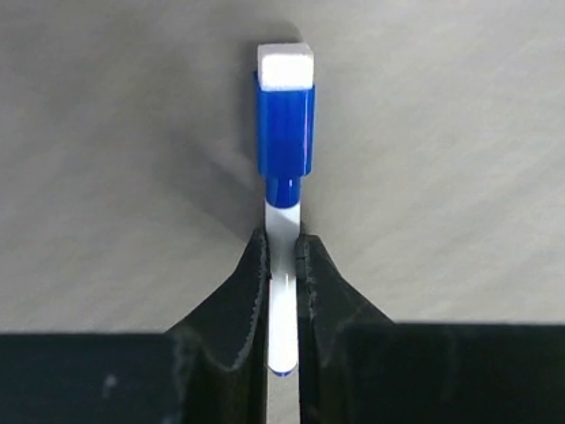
Q: I need the actual distance from the surface at (x=44, y=83) to the surface at (x=241, y=330), not the on-screen one.
A: 7.5 cm.
Q: How far from the camera would you say the surface at (x=44, y=83) is?
A: 11.8 cm.
Q: what is distance of the surface at (x=228, y=163) to the camera
A: 13.6 cm.
Q: Calculate the distance from the surface at (x=446, y=195) to the surface at (x=519, y=313).
A: 6.5 cm.
